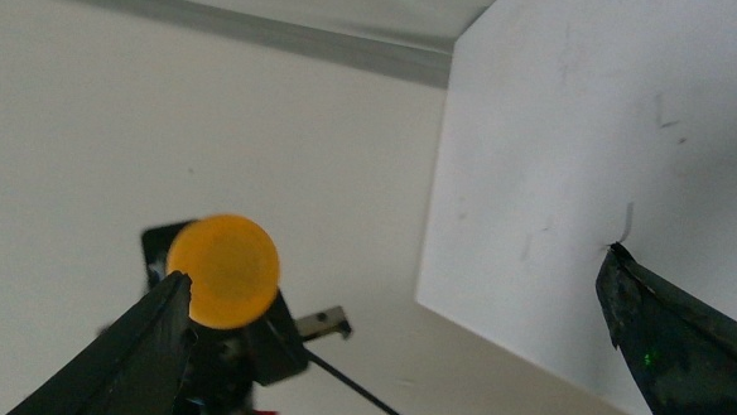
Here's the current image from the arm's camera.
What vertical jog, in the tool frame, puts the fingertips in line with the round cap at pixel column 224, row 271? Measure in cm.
down 5.8 cm
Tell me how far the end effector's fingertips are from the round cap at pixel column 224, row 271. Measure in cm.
9.8 cm
